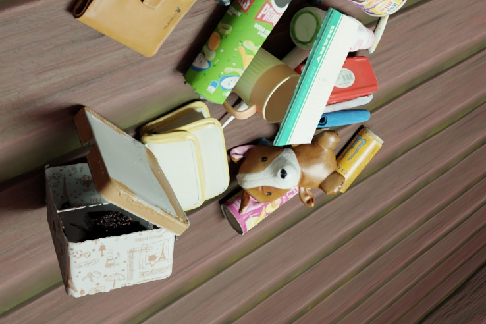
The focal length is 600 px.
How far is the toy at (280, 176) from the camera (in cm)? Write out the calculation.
Endpoints: (229, 156), (339, 140)
Actual size ~ 19.6 cm
Size in pixels = sqrt((339 - 229)**2 + (156 - 140)**2) = 111 px
Depth = focal length * actual size / size in pixels = 600 * 19.6 / 111 = 105.9 cm
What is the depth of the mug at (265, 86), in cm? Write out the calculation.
Endpoints: (270, 53), (224, 124)
Actual size ~ 12.6 cm
Size in pixels = sqrt((270 - 224)**2 + (124 - 53)**2) = 85 px
Depth = focal length * actual size / size in pixels = 600 * 12.6 / 85 = 88.9 cm
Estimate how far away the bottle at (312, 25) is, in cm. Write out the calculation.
Endpoints: (290, 27), (373, 32)
Actual size ~ 14.0 cm
Size in pixels = sqrt((373 - 290)**2 + (32 - 27)**2) = 83 px
Depth = focal length * actual size / size in pixels = 600 * 14.0 / 83 = 101.2 cm
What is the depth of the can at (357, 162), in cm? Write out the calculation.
Endpoints: (382, 139), (339, 192)
Actual size ~ 14.9 cm
Size in pixels = sqrt((382 - 339)**2 + (192 - 139)**2) = 68 px
Depth = focal length * actual size / size in pixels = 600 * 14.9 / 68 = 131.5 cm
